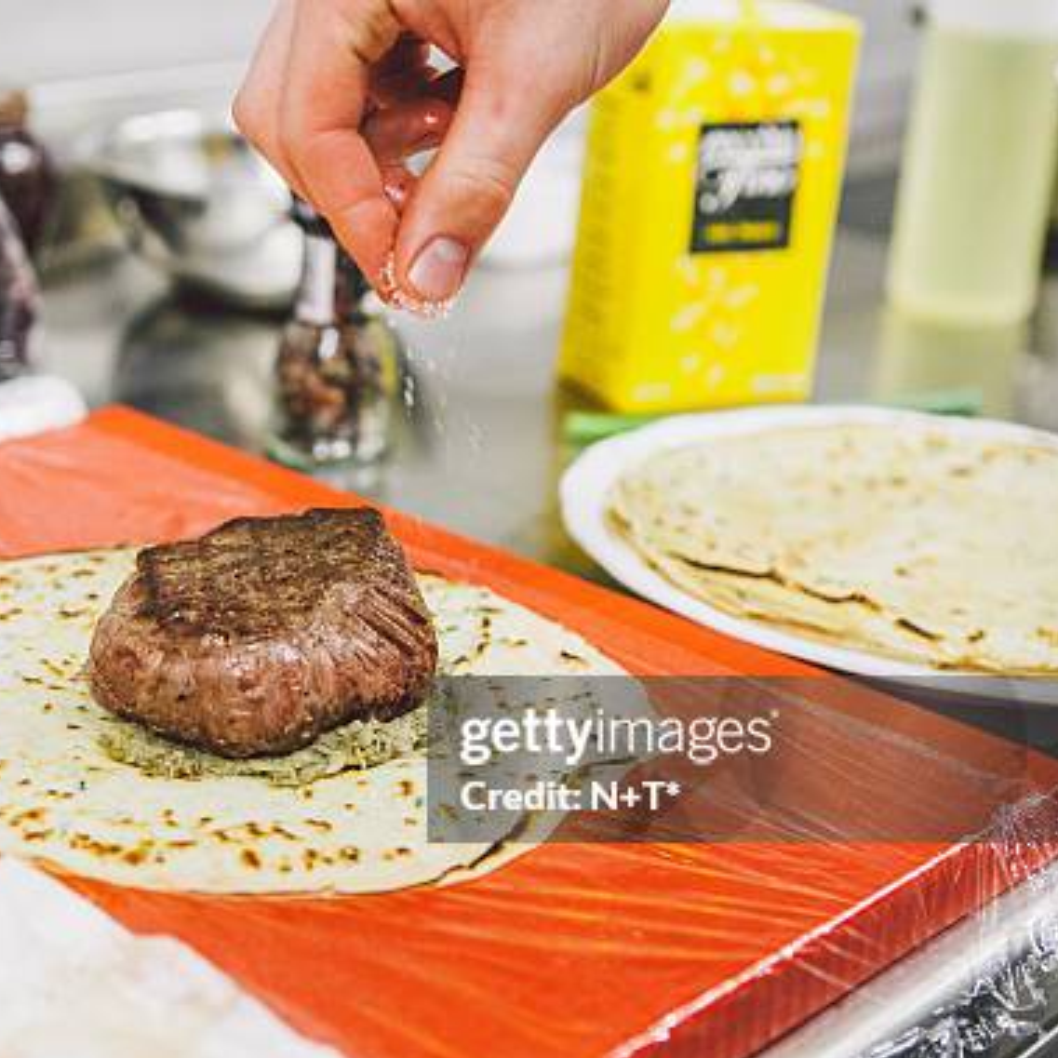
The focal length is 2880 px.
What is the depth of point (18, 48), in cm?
149.4
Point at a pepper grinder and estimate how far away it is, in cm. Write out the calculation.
Location: (333, 361)
Edge pixels: (305, 202), (333, 464)
Size in the image = sqrt((333 - 305)**2 + (464 - 202)**2) = 263 px
Real size ~ 11.0 cm
Distance = focal length * real size / size in the image = 2880 * 11.0 / 263 = 120.5 cm
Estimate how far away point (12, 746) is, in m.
0.91
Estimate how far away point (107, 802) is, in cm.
88.3
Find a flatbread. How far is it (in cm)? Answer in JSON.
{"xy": [124, 785], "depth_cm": 89.5}
